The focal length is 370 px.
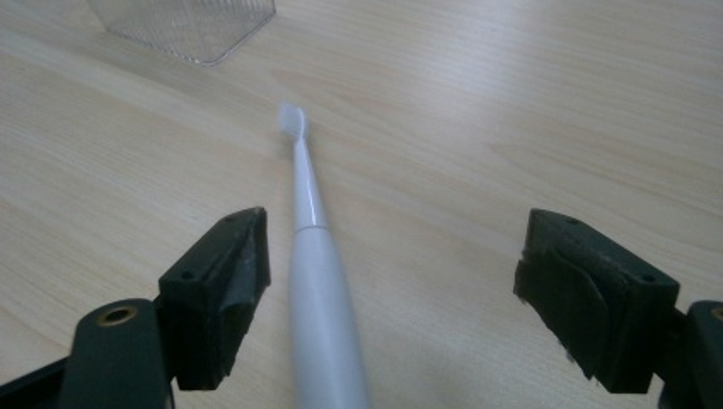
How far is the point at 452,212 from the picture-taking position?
0.183 meters

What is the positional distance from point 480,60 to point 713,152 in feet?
0.474

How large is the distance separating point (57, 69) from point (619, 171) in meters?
0.348

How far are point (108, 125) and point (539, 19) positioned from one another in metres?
0.310

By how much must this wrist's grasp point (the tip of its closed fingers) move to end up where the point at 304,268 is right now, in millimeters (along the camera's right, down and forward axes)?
(-31, 19, 36)

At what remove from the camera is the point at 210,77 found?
238 mm

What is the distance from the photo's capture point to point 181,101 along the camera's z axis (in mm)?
224

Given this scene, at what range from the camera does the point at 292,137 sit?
0.207m

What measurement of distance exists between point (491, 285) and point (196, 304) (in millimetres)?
131

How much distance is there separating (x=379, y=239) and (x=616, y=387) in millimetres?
113

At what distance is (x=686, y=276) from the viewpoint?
0.542 feet

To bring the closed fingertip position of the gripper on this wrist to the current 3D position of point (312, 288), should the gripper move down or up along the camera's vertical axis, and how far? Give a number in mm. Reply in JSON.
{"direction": "down", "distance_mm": 26}

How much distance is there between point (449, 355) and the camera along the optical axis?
144mm

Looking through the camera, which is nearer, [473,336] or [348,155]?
[473,336]

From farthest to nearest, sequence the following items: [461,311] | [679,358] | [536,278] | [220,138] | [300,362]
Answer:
[220,138], [461,311], [300,362], [536,278], [679,358]

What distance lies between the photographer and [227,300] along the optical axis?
0.073 meters

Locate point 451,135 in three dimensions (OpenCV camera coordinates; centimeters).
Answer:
(5.2, -3.9, 21.2)

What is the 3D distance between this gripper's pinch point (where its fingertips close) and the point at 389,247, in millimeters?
60

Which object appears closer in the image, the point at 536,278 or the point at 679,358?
the point at 679,358

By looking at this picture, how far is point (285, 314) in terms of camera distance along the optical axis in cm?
15.3

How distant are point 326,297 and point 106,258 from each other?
10.4cm

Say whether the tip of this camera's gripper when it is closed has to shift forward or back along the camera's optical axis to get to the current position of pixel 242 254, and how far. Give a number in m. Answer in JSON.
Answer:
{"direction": "back", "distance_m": 0.031}

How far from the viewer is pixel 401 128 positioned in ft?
0.705

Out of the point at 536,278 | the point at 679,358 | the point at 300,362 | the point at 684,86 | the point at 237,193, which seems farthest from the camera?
the point at 684,86

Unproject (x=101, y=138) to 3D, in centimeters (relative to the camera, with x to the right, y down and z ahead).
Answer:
(-14.5, -3.7, 20.6)

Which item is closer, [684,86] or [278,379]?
[278,379]

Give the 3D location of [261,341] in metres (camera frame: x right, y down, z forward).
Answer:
(-0.039, 0.055, 0.146)
